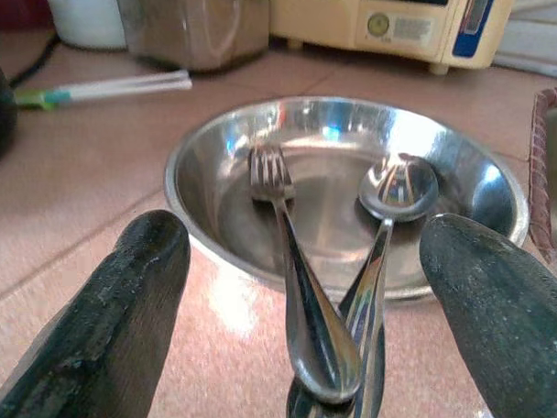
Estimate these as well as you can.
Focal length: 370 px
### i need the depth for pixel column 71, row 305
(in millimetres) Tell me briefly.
The depth is 66 mm.

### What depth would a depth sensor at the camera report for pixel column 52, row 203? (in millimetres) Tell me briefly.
It's 203 mm away.

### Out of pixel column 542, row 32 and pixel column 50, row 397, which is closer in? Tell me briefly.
Pixel column 50, row 397 is nearer.

